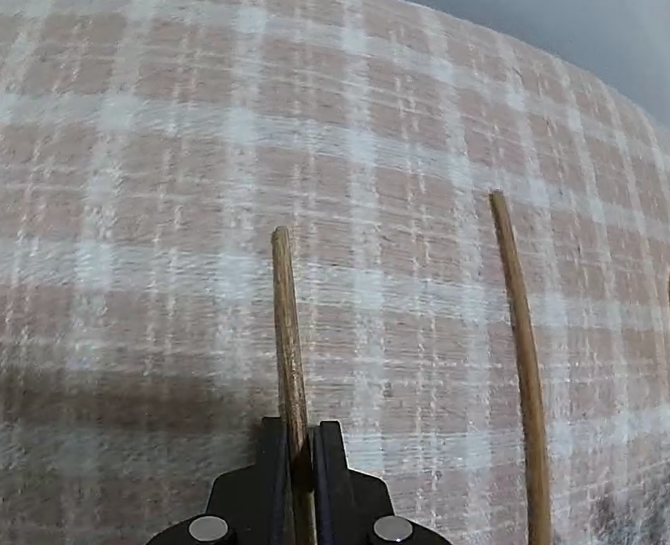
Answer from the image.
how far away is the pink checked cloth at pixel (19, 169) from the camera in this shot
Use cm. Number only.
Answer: 10.1
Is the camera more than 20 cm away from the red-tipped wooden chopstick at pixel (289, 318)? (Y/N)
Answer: N
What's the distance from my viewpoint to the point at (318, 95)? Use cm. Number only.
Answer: 14.0
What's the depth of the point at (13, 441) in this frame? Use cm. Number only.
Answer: 8.5
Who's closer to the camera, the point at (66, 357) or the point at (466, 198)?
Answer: point at (66, 357)
